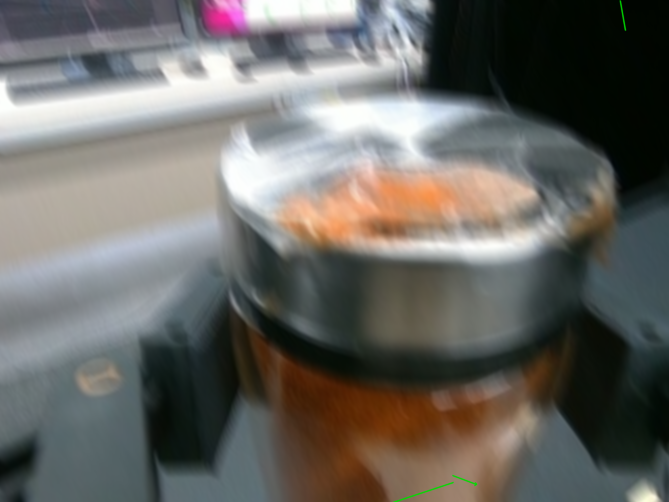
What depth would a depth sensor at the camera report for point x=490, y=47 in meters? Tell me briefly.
Around 1.162 m.

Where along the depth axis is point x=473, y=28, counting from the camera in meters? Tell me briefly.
About 1.128 m from the camera.

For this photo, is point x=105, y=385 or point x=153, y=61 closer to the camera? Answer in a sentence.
That's point x=105, y=385.

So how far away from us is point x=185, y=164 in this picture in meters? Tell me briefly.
1.477 m or so.

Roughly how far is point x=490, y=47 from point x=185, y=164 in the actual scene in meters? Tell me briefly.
Roughly 0.975 m in a straight line.

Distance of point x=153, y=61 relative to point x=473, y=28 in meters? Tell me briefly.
Close to 1.161 m.

